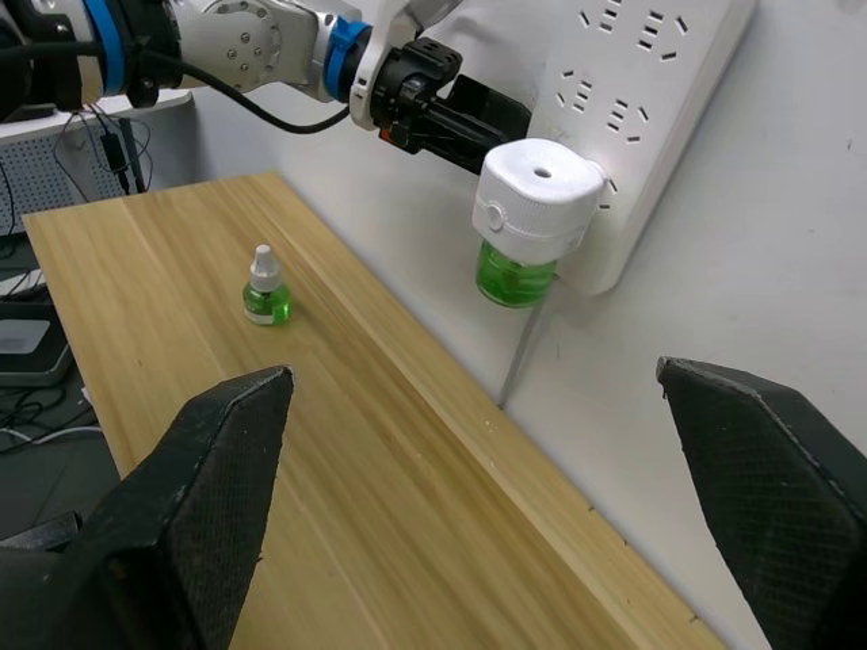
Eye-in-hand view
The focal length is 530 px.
If the photo is flipped horizontally, on which side of the white cap near <537, 197> would the green liquid bottle near <266, 294> appear: right or left?
right
A gripper sweeps horizontally across the image from the right edge to the left edge. Which does it pass first, the green liquid bottle near <266, 294> or the white cap near <537, 197>?
the white cap
Were both items moved onto the same ray from the camera without changing their distances, which would be the occluder, the green liquid bottle near <266, 294> or the white cap near <537, 197>?
the white cap
